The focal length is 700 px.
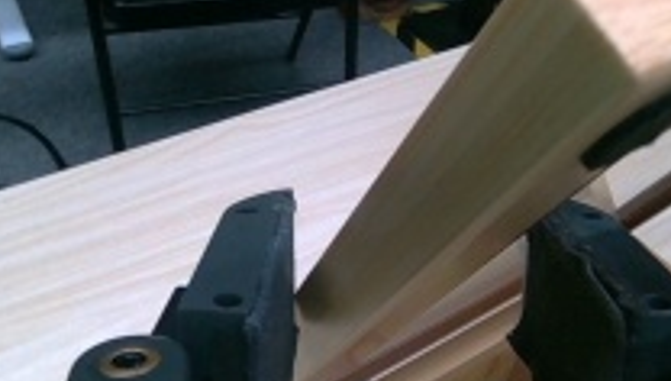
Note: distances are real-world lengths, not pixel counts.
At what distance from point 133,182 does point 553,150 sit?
410 mm

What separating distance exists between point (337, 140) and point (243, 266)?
1.350 ft

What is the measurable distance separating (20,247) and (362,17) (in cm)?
150.7

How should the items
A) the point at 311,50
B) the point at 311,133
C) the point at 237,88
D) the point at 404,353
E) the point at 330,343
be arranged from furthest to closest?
1. the point at 311,50
2. the point at 237,88
3. the point at 311,133
4. the point at 404,353
5. the point at 330,343

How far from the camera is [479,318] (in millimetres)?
290

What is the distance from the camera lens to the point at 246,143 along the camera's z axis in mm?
484

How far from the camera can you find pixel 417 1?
1.83m

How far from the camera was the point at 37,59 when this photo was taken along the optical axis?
1625mm

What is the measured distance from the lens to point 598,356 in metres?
0.08

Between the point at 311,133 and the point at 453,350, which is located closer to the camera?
the point at 453,350

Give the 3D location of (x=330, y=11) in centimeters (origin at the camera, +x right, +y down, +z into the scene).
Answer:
(-1.1, -47.6, 188.9)

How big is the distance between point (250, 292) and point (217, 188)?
14.81 inches

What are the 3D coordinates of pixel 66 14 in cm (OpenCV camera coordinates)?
(-66.7, -43.5, 177.0)

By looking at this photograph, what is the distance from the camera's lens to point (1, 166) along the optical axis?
1366 mm

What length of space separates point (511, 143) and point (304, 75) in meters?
1.62

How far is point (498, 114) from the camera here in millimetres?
68

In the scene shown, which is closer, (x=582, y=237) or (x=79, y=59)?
(x=582, y=237)

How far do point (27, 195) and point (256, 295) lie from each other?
395 mm

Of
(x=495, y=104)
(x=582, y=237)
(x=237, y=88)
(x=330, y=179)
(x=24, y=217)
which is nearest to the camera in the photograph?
(x=495, y=104)

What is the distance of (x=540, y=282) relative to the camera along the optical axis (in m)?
0.10

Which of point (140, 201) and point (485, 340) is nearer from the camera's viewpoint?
point (485, 340)

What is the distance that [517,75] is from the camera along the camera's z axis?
2.51 inches

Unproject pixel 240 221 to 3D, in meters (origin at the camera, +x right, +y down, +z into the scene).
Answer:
(-0.013, 0.004, 0.097)
